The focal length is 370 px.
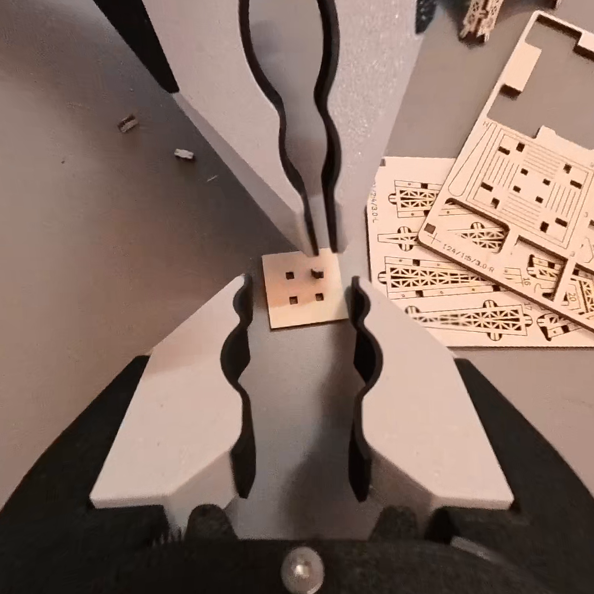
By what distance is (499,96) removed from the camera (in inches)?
7.56

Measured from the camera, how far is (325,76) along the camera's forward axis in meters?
0.10

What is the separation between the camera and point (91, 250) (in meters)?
0.16

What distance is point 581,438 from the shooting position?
0.459 feet

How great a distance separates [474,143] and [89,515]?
0.650 feet

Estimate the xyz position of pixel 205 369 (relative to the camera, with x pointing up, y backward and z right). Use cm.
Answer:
(-1.7, -8.8, -2.2)

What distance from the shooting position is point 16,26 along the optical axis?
0.635 ft

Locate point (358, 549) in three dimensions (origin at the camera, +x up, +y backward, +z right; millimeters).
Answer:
(-35, -50, 9)

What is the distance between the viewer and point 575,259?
0.16 meters

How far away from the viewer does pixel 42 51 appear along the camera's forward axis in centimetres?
19.0

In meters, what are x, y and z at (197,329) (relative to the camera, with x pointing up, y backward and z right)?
(-0.009, -0.102, -0.027)

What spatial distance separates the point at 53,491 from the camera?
6.2cm

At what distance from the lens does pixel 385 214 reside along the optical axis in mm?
166

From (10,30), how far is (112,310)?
15.9 centimetres

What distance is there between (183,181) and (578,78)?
0.21 meters
